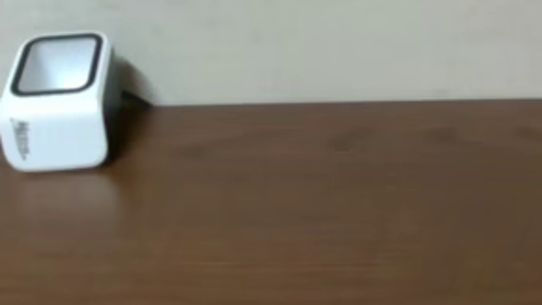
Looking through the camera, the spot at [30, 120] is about 49cm away.
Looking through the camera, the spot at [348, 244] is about 40cm away.
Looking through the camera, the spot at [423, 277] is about 36cm away.
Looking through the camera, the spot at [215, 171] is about 49cm away.
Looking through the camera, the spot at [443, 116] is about 55cm away.
